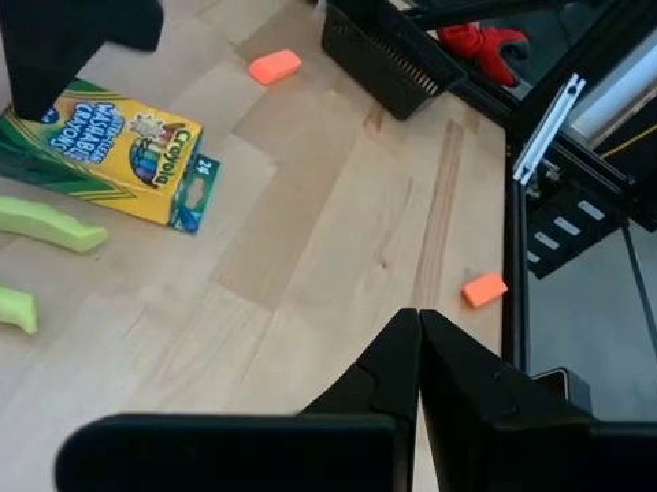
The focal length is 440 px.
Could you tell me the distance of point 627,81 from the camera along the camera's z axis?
2.862 metres

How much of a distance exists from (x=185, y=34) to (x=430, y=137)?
0.271 meters

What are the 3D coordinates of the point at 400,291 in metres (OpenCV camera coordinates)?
(0.058, 0.037, 0.351)

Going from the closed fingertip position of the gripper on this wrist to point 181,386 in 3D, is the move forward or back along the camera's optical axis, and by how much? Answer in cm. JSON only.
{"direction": "forward", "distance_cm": 13.7}

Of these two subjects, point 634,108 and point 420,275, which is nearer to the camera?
point 420,275

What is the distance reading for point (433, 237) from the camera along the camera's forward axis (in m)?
0.407

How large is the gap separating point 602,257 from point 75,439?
278.2 centimetres

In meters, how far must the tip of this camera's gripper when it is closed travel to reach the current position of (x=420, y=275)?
0.270

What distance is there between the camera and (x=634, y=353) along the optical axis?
6.403ft

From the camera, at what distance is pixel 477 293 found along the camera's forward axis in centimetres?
38.1

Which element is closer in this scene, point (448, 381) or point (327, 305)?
point (448, 381)

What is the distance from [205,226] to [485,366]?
26.3 centimetres

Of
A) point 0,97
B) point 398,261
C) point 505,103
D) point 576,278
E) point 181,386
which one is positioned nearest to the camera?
point 181,386

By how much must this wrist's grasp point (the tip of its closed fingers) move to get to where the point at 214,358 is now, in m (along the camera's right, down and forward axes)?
(-0.086, 0.044, 0.152)

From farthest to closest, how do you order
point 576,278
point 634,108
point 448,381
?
point 634,108 → point 576,278 → point 448,381

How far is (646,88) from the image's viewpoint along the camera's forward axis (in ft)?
9.148

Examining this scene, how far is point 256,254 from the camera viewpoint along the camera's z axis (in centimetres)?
31.3

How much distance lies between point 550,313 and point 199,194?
1882 millimetres

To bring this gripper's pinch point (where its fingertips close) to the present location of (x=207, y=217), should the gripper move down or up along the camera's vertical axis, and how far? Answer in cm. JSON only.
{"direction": "up", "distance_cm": 3.9}

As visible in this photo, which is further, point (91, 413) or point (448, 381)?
point (91, 413)

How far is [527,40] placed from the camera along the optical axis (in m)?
0.658

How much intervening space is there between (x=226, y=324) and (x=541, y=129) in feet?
1.538

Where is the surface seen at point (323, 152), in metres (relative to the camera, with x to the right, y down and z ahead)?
(-0.003, -0.085, 0.405)

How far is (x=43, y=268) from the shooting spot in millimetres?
250

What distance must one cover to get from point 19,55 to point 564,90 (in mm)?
551

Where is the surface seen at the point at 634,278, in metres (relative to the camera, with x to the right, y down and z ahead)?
(1.761, 0.185, 2.370)

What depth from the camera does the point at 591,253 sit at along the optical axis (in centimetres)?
231.0
